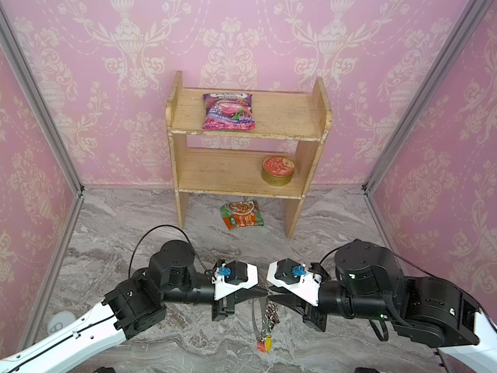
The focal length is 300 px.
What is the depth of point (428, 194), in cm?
95.1
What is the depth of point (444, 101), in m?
0.89
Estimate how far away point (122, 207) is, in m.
1.17
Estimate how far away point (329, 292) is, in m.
0.48
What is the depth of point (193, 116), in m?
0.81
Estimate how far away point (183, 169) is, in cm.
99.9
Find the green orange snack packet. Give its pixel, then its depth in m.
(237, 213), 1.121 m
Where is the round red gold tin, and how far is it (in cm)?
(277, 171), 93.0 cm
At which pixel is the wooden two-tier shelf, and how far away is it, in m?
(304, 120), 0.796 m
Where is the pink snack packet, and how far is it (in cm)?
(223, 111), 76.9 cm
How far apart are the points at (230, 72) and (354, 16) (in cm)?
35.1
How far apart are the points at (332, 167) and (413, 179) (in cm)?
27.7
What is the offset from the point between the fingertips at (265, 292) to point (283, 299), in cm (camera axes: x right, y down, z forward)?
2.2, -0.2, -4.9
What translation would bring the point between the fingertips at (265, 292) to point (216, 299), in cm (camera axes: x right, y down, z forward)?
-9.6, 0.2, -4.2
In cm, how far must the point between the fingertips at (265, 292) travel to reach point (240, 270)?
13.6
